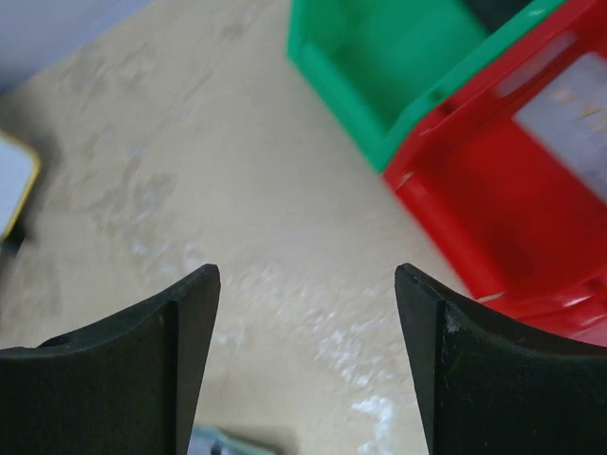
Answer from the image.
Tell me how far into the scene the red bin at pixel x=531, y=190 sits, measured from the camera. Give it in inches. ~9.8 in
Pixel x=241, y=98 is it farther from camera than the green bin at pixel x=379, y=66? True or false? True
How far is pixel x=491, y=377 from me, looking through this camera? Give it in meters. ~0.072 m
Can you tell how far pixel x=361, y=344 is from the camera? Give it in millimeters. ~302 mm
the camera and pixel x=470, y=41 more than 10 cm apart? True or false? True
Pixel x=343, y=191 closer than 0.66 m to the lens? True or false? True
